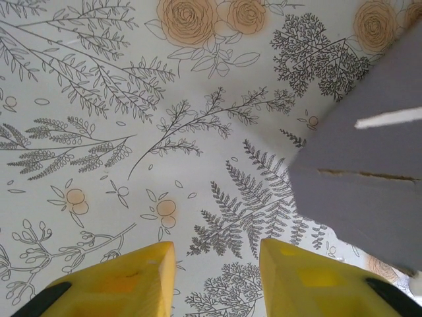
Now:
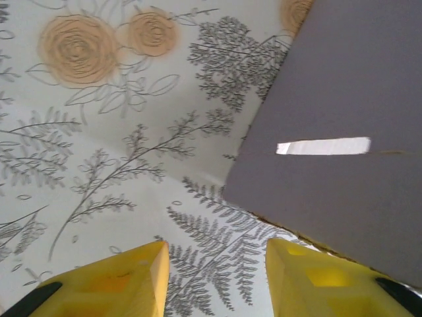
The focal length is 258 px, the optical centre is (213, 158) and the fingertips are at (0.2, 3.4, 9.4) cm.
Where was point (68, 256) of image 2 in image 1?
[143, 180]
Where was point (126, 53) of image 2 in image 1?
[223, 25]
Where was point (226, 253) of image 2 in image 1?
[263, 210]
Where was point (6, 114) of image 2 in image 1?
[122, 54]
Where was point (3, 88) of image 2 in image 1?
[124, 33]
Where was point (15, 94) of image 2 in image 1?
[132, 40]
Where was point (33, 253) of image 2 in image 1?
[117, 169]
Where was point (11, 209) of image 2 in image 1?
[109, 131]
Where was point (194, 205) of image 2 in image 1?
[248, 164]
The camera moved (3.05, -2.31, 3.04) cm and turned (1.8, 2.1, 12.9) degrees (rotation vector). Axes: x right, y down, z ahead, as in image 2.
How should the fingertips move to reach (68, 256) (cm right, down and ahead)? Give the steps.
Match in image 1: (143, 180)
Lens distortion: small
With the camera's turn undone = (143, 180) rotated by (-1.8, -2.1, -12.9) degrees = (140, 205)
Disparity in x = 140 - 68 = 72 px
Pixels from centre = 140 - 213 = -73 px
Depth = (focal length * move right - pixels from centre * move ahead) / disparity = (258 * 3.05 - (-73) * 3.04) / 72 = (786.9 - (-221.92)) / 72 = 1008.82 / 72 = 14.0 cm
Right of the camera = (x - centre x) * depth / focal length = (68 - 213) * 14.0 / 258 = -7.9 cm
Down from the camera = (y - centre y) * depth / focal length = (256 - 158) * 14.0 / 258 = 5.3 cm
Offset = (right, down, depth) - fingertips = (-7.9, 5.3, 14.0) - (0.2, 3.4, 9.4) = (-8.1, 1.9, 4.6) cm
Between the fingers? no
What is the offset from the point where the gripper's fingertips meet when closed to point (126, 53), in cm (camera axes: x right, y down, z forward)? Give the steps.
Match in image 1: (223, 25)
Lens distortion: small
With the camera's turn undone = (223, 25) rotated by (-1.8, -2.1, -12.9) degrees = (185, 37)
Disparity in x = 185 - 126 = 59 px
Pixels from centre = 185 - 213 = -28 px
Depth = (focal length * move right - pixels from centre * move ahead) / disparity = (258 * 3.05 - (-28) * 3.04) / 59 = (786.9 - (-85.12)) / 59 = 872.02 / 59 = 14.8 cm
Right of the camera = (x - centre x) * depth / focal length = (126 - 213) * 14.8 / 258 = -5.0 cm
Down from the camera = (y - centre y) * depth / focal length = (53 - 158) * 14.8 / 258 = -6.0 cm
Offset = (right, down, depth) - fingertips = (-5.0, -6.0, 14.8) - (0.2, 3.4, 9.4) = (-5.2, -9.4, 5.4) cm
Between the fingers? no
